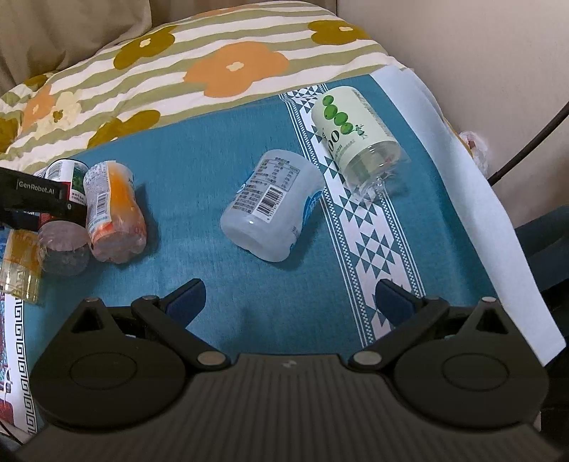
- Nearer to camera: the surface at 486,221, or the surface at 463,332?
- The surface at 463,332
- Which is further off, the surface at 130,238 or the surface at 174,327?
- The surface at 130,238
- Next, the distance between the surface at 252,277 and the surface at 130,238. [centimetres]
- 11.1 centimeters
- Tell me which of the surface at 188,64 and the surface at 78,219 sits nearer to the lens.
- The surface at 78,219
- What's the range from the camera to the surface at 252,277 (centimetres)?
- 21.9 centimeters
